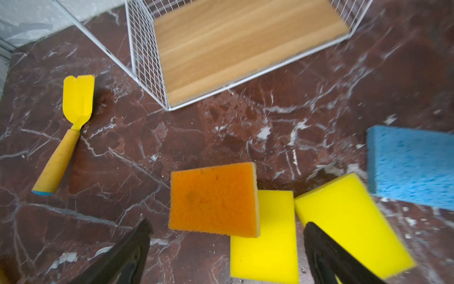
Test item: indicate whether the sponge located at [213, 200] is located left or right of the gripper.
left
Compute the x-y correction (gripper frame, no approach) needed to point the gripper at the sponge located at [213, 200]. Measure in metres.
left: 0.013 meters, down: 0.050 meters
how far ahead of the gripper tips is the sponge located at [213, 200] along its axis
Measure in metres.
0.073 meters
